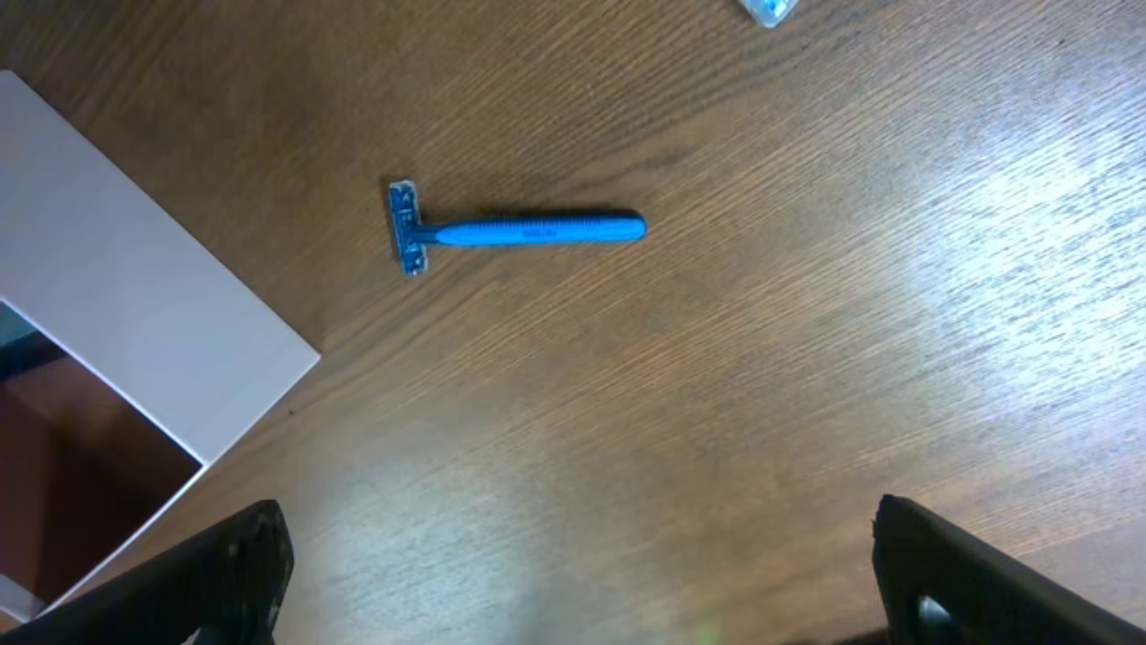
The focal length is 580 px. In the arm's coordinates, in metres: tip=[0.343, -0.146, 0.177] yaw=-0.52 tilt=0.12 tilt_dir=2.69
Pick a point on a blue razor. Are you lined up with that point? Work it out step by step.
Blue razor: at (618, 224)
Where the gripper would land: (620, 229)
Offset right in the picture: about -0.001 m
Offset up in the picture: about 0.002 m
Picture right, in the arm's axes = (cos(yaw), sin(yaw)) = (cos(-0.52), sin(-0.52)) = (0.868, -0.497)
Picture up, in the arm's axes = (-sin(yaw), cos(yaw)) = (0.497, 0.868)
Move = offset right * picture right + offset up * picture up = -0.001 * (0.868, -0.497) + 0.002 * (0.497, 0.868) = (0.000, 0.002) m
New position = tip + move = (0.343, -0.146) + (0.000, 0.002) = (0.343, -0.144) m
Distance to move = sqrt(0.000^2 + 0.002^2) = 0.002 m
Lined up (within 0.02 m)? 0.002 < 0.02, so yes
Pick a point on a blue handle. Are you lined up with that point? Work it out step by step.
Blue handle: at (566, 230)
Where the gripper would land: (620, 229)
Offset right in the picture: about -0.024 m
Offset up in the picture: about -0.001 m
Picture right, in the arm's axes = (cos(yaw), sin(yaw)) = (cos(-0.52), sin(-0.52)) = (0.868, -0.497)
Picture up, in the arm's axes = (-sin(yaw), cos(yaw)) = (0.497, 0.868)
Move = offset right * picture right + offset up * picture up = -0.024 * (0.868, -0.497) + (-0.001) * (0.497, 0.868) = (-0.021, 0.011) m
New position = tip + move = (0.343, -0.146) + (-0.021, 0.011) = (0.322, -0.135) m
Distance to move = sqrt((-0.021)^2 + 0.011^2) = 0.024 m
Lined up (within 0.02 m)? 0.024 >= 0.02, so no
